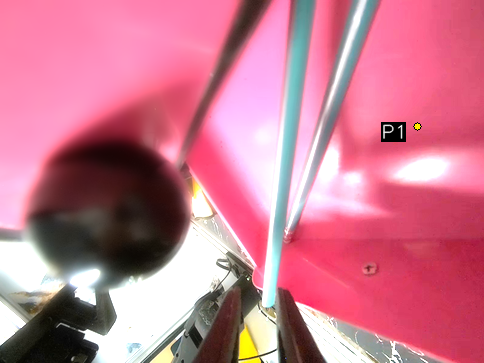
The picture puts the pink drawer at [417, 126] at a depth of 6 centimeters.
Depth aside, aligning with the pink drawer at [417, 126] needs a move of 5 centimeters right and 7 centimeters up.
